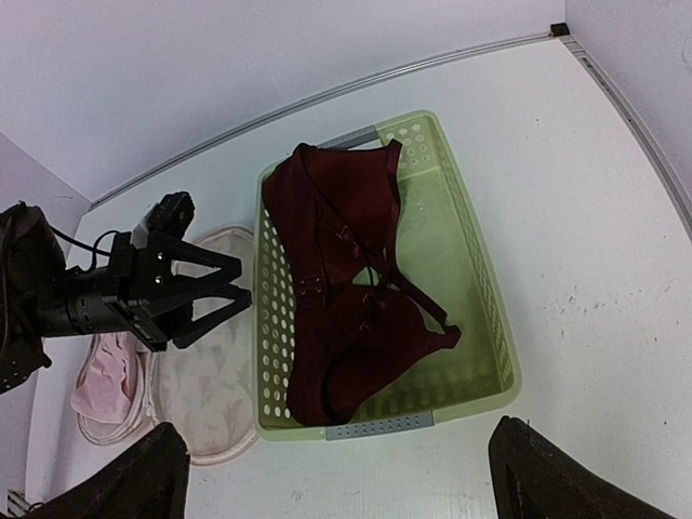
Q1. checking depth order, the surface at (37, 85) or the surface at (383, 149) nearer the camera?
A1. The surface at (383, 149).

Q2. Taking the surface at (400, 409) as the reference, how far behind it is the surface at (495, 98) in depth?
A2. Roughly 11.6 centimetres.

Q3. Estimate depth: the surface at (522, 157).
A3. Roughly 38.1 centimetres.

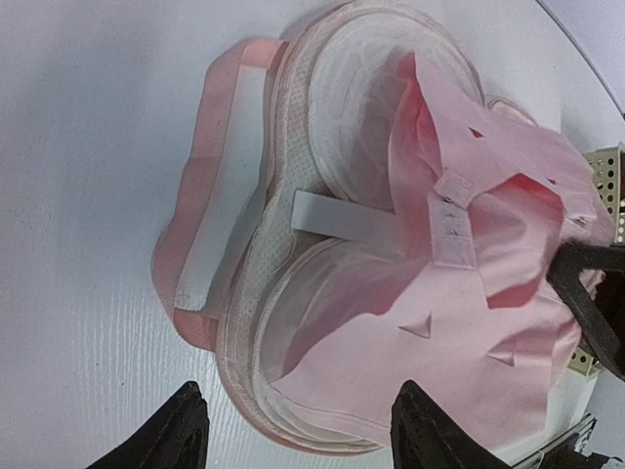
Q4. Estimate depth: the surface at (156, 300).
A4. Roughly 17.8 centimetres.

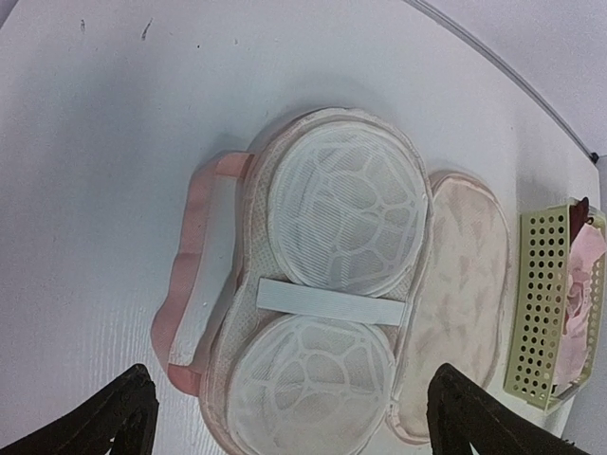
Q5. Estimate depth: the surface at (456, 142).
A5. Roughly 34.4 centimetres.

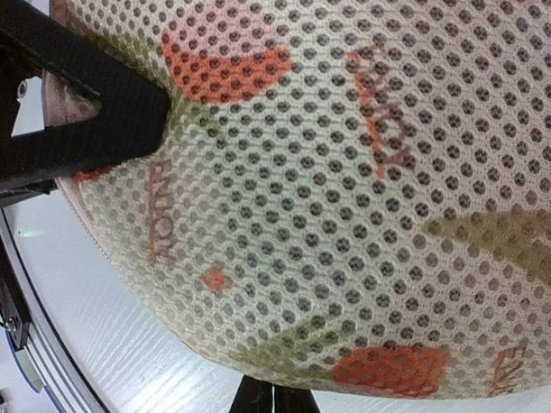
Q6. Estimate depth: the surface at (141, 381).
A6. Roughly 15.9 centimetres.

